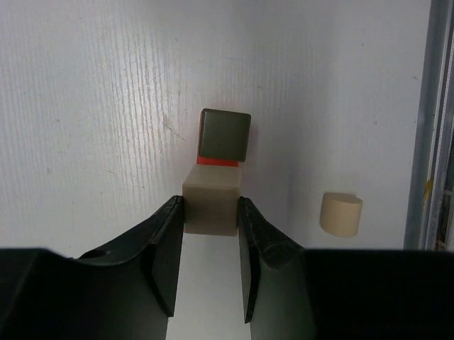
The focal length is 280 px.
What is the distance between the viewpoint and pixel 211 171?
0.159 metres

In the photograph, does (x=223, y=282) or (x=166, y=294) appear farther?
(x=223, y=282)

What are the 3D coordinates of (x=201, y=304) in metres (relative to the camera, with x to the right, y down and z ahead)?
(-0.019, 0.121, 0.254)

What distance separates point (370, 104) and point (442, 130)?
7.0 centimetres

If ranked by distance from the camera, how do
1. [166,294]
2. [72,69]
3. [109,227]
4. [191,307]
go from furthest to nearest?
[191,307] > [109,227] > [72,69] > [166,294]

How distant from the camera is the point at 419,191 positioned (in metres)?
0.245

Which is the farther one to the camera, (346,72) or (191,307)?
(191,307)

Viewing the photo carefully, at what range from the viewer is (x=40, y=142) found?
0.710ft

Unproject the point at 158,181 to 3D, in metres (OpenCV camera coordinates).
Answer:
(-0.052, 0.007, 0.228)

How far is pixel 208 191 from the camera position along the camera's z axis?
14.0cm

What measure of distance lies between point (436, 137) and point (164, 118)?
0.228m

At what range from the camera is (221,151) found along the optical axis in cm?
16.7

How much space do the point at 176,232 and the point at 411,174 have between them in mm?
222

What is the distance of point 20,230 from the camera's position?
0.753 ft

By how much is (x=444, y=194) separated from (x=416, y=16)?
6.02 inches

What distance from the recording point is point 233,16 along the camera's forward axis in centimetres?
20.6

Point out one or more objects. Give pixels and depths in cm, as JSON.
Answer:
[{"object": "pale beige cube", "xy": [210, 193], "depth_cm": 14.0}, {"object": "grey-brown cube", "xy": [225, 134], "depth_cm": 16.5}, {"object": "red-orange block", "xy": [214, 160], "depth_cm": 17.0}]

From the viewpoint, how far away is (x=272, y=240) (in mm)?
88
